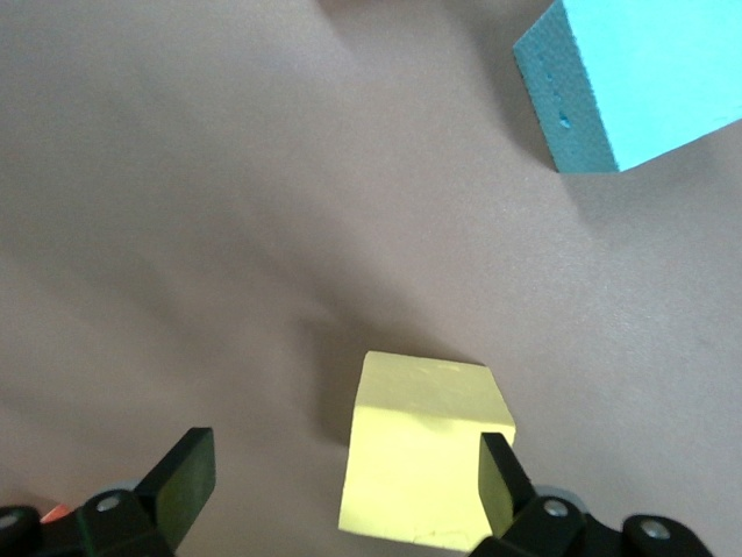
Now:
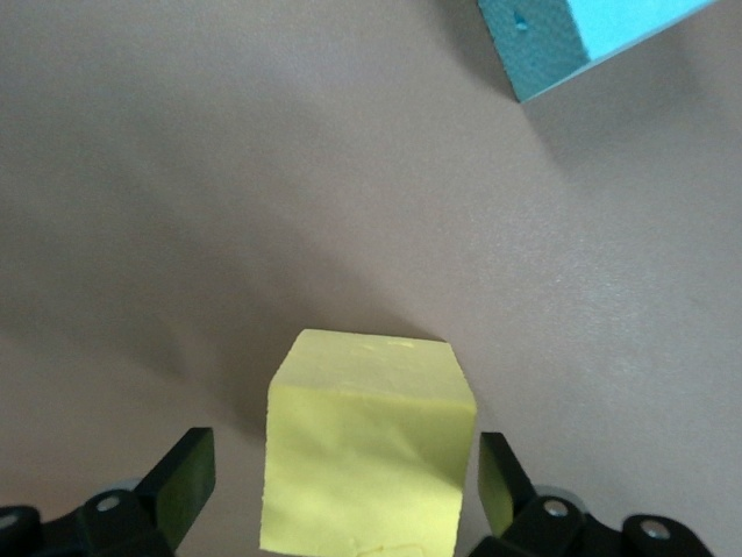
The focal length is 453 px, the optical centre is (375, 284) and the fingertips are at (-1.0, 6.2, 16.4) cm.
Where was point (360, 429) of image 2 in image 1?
[422, 441]
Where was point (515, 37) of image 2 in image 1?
[559, 128]
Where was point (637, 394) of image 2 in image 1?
[647, 416]
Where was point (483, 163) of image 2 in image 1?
[524, 220]
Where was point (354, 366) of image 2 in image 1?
[415, 389]
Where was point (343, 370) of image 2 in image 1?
[407, 392]
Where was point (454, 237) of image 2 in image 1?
[497, 281]
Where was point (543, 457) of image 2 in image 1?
[563, 465]
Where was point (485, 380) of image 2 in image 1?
[517, 399]
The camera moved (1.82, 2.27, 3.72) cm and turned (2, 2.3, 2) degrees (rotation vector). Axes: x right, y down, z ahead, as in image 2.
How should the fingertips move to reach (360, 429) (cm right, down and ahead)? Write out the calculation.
Same point in image 1: (422, 441)
Lens distortion: small
Without the rotation = (422, 441) rotated by (-2, -2.3, -2) degrees = (410, 457)
Shift in x = 410 − 360 = 50 px
Pixels from centre = 410 − 375 = 35 px
Depth = (focal length × move right − pixels from centre × move ahead) / shift = (453 × 1.82 − 35 × 3.72) / 50 = (824.46 − 130.2) / 50 = 694.26 / 50 = 13.9 cm
Right of the camera = (x − centre x) × depth / focal length = (360 − 375) × 13.9 / 453 = -0.5 cm
Down from the camera = (y − centre y) × depth / focal length = (429 − 284) × 13.9 / 453 = 4.4 cm
From the fingertips = (right, down, depth) − fingertips = (-0.5, 4.4, 13.9) − (-1.0, 6.2, 16.4) = (0.5, -1.8, -2.5) cm
Between the fingers? no
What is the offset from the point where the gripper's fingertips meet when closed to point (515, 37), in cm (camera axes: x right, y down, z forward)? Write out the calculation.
Same point in image 1: (559, 128)
Lens distortion: small
Without the rotation = (559, 128) rotated by (-2, -2.3, -2) degrees = (531, 142)
Shift in y = 142 − 37 = 105 px
Pixels from centre = 142 − 284 = -142 px
Depth = (focal length × move down − pixels from centre × move ahead) / shift = (453 × 2.27 − (-142) × 3.72) / 105 = (1028.31 − (-528.24)) / 105 = 1556.55 / 105 = 14.8 cm
Right of the camera = (x − centre x) × depth / focal length = (515 − 375) × 14.8 / 453 = 4.6 cm
Down from the camera = (y − centre y) × depth / focal length = (37 − 284) × 14.8 / 453 = -8.1 cm
From the fingertips = (right, down, depth) − fingertips = (4.6, -8.1, 14.8) − (-1.0, 6.2, 16.4) = (5.6, -14.3, -1.6) cm
Between the fingers? no
